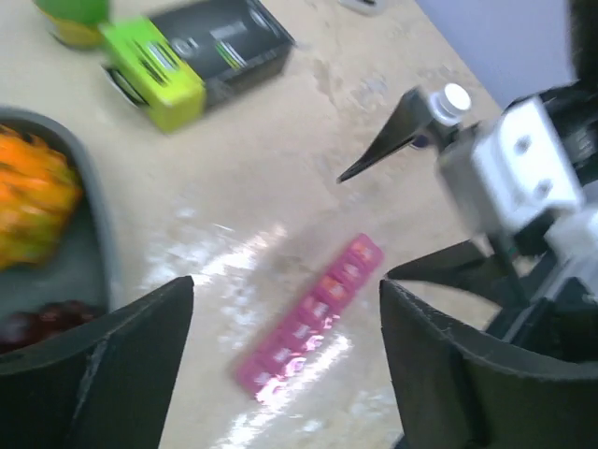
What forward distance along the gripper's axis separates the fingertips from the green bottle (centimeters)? About 29.6 centimetres.
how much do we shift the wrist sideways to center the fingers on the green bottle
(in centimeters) Left 20.8 centimetres.
